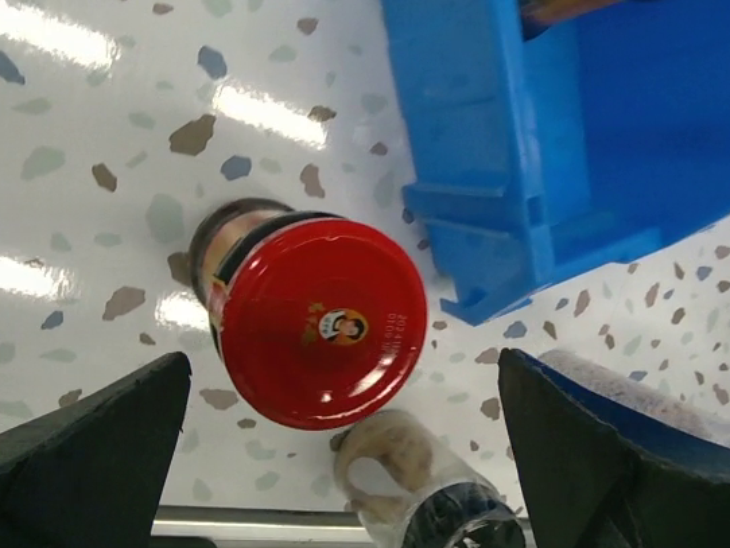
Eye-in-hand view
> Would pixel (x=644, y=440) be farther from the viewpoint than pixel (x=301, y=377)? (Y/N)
N
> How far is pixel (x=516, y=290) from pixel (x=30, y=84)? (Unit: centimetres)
23.2
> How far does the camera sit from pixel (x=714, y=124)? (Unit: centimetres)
26.4
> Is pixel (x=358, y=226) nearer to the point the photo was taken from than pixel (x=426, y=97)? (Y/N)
Y
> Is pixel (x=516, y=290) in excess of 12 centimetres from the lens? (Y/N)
Y
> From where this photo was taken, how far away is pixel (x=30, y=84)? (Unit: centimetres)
22.9
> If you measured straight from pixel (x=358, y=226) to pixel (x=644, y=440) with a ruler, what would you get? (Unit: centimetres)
9.8
